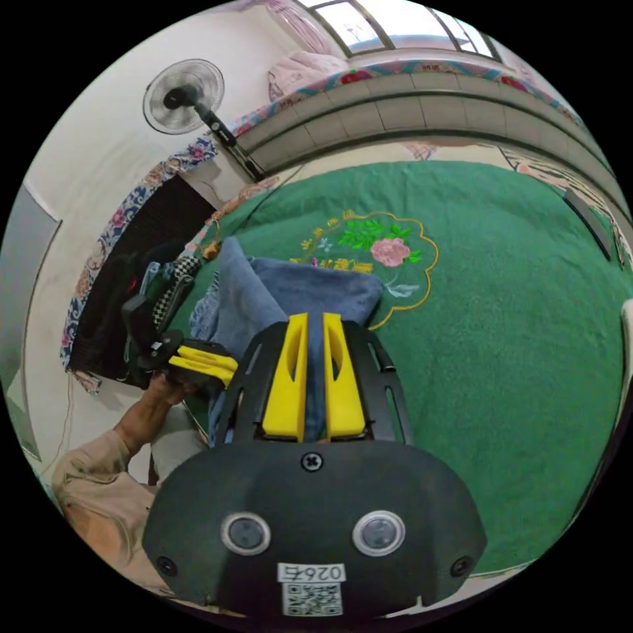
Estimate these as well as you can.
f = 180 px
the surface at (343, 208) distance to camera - 42.5 cm
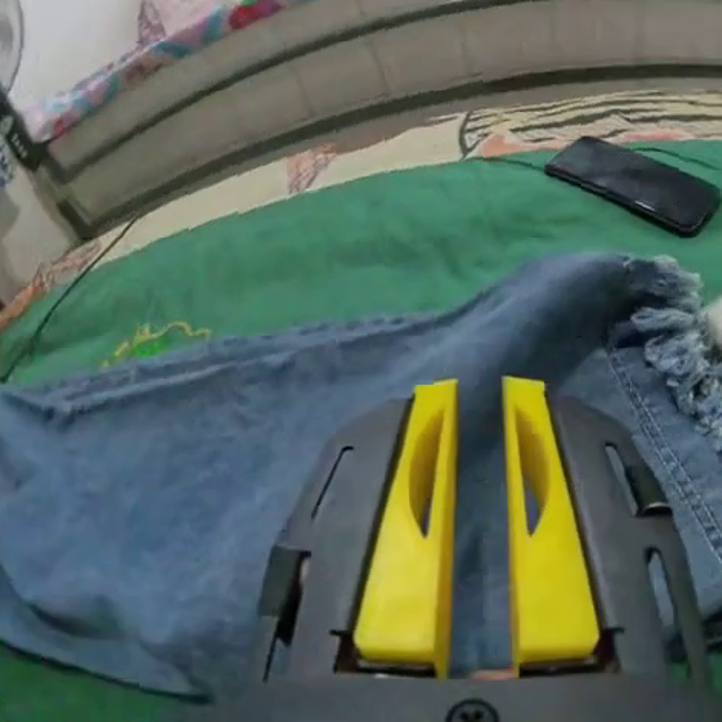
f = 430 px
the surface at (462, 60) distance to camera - 112.9 cm
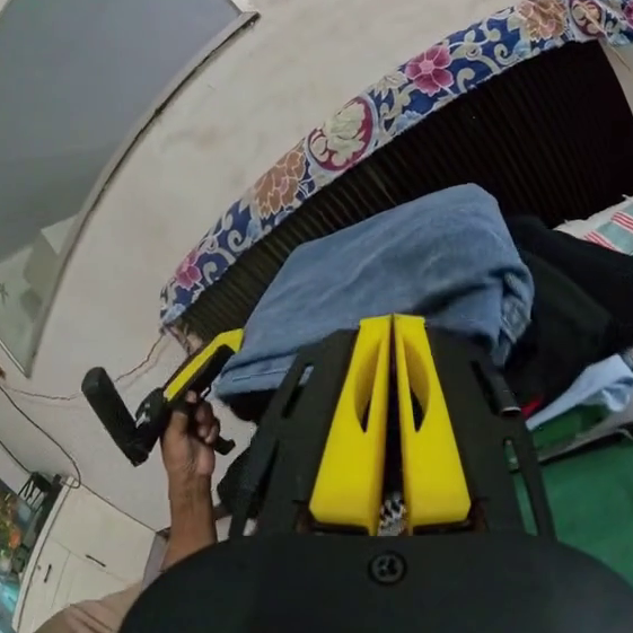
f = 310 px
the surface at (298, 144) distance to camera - 78.3 cm
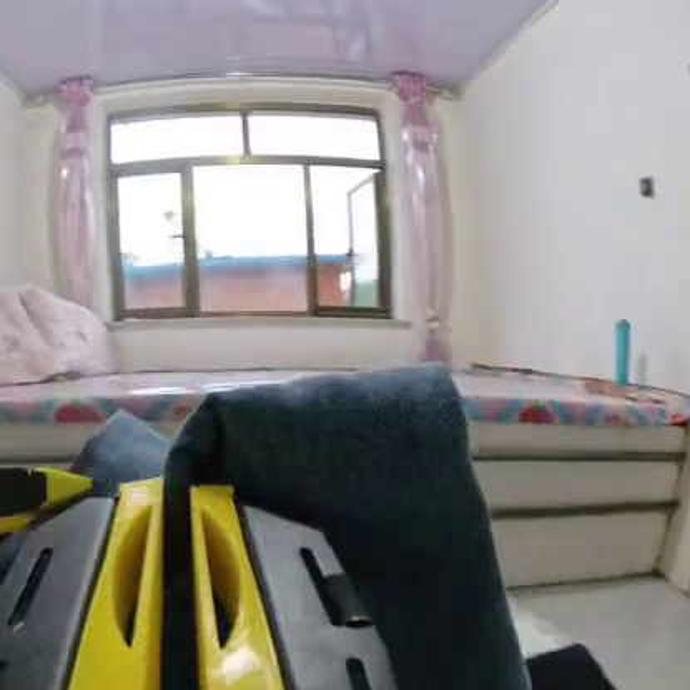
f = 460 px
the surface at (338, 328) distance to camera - 419.2 cm
